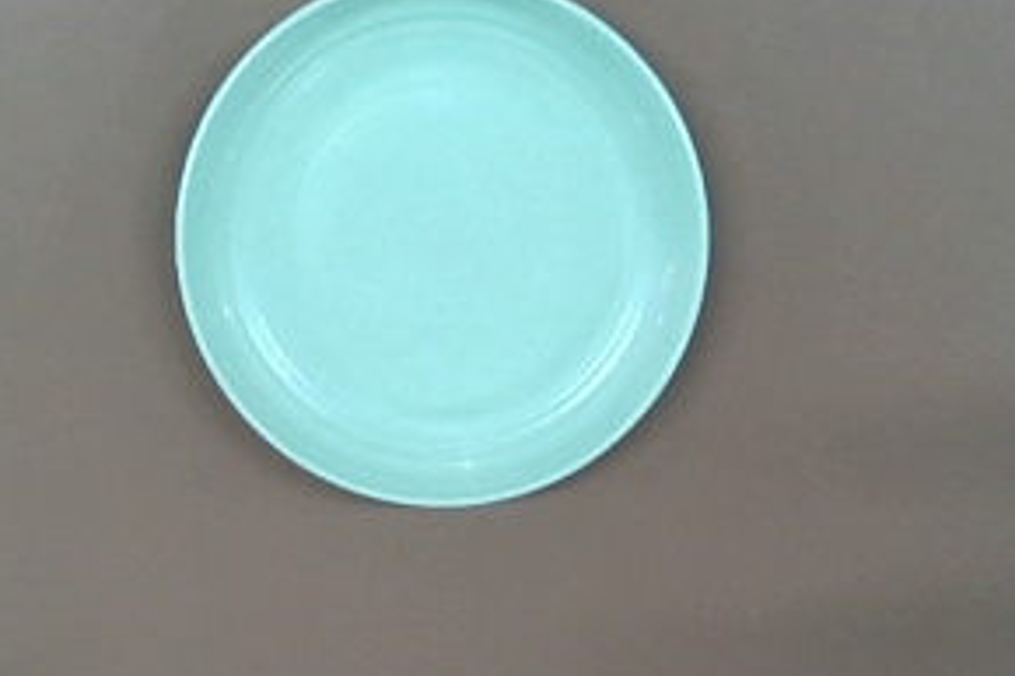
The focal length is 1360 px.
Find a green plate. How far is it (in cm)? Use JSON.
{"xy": [442, 243], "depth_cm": 52.6}
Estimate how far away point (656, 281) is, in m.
0.518
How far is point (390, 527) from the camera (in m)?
0.562
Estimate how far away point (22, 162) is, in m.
0.523
